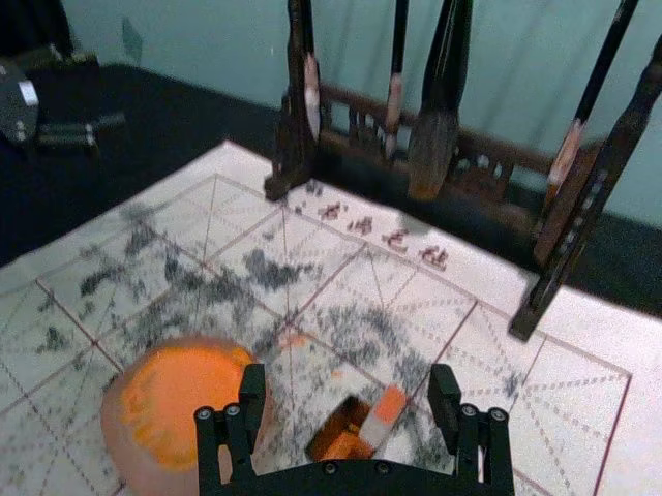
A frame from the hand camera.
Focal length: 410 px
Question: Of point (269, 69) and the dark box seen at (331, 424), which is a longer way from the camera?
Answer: point (269, 69)

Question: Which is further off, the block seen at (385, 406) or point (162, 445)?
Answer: point (162, 445)

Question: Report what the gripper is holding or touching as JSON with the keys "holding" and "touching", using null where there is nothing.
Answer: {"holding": null, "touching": null}

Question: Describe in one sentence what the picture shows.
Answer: An open black gripper hovers over a white gridded mat with dark smudges, on which are a round dish with orange contents, a small open box with an orange-and-pale block, and a dark wooden rack of hanging brushes.

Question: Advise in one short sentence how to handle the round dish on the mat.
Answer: Grip it gently by the rim and keep it level so the orange contents don't spill or smear.

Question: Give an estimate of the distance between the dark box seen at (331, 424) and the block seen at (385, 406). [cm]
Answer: ~4.8 cm

